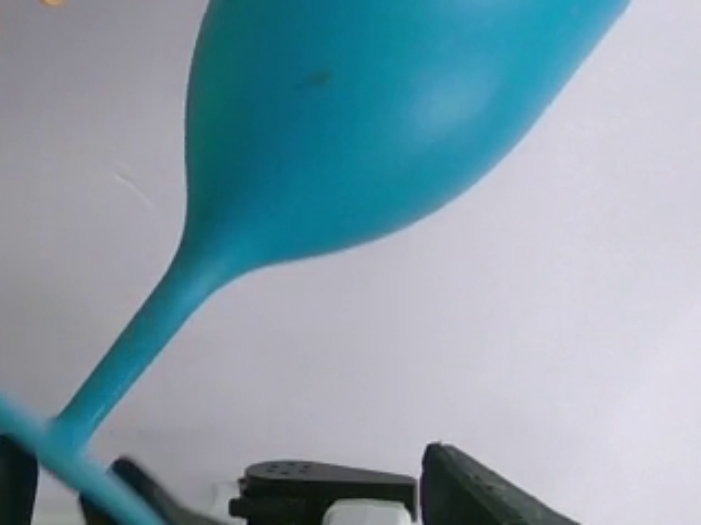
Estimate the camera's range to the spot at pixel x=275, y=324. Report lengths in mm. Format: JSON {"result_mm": 893}
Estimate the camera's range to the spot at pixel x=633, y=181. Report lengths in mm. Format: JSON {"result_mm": 919}
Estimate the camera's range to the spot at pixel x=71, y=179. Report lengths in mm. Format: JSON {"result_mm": 880}
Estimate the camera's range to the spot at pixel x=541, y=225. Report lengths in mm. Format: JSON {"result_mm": 913}
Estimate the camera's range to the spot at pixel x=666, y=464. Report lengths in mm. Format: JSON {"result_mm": 922}
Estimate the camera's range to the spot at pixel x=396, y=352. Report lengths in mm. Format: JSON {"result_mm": 903}
